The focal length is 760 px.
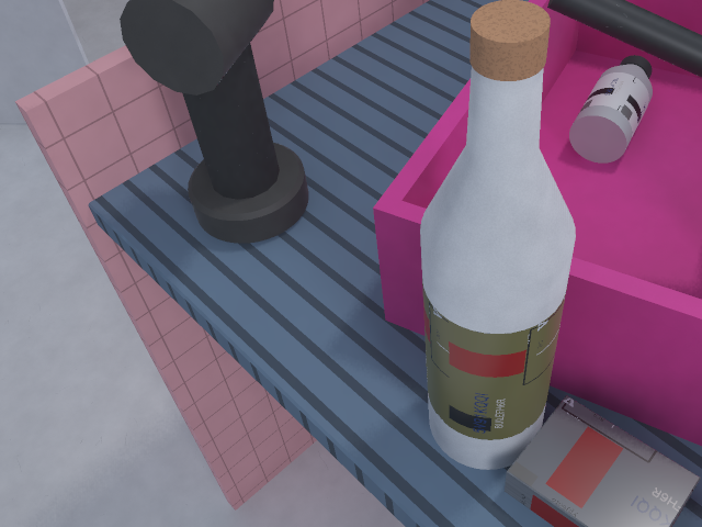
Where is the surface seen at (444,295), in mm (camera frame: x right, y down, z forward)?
(46, 16, 373)

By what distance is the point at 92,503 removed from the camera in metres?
1.221

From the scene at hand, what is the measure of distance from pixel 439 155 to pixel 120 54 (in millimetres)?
306

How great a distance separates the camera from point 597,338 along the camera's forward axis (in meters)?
0.462

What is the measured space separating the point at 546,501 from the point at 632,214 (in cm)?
27.5

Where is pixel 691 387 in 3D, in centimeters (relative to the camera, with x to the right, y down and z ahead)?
(20.4, 7.4, 44.8)

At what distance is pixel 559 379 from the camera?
1.681 feet

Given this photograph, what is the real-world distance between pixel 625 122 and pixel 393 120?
0.216 metres

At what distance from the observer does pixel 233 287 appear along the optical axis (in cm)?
61.3

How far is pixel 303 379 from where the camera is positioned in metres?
0.548

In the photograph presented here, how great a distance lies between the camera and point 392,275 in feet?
1.733

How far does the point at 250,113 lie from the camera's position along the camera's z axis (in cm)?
57.5

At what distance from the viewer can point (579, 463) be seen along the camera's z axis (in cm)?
45.4

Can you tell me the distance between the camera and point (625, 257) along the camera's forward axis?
0.588 metres

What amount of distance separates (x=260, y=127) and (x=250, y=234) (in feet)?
0.297

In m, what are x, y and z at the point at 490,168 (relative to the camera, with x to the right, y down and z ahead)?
(0.060, -0.041, 0.325)

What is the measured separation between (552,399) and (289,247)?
0.248 m

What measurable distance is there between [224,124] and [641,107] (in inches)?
14.02
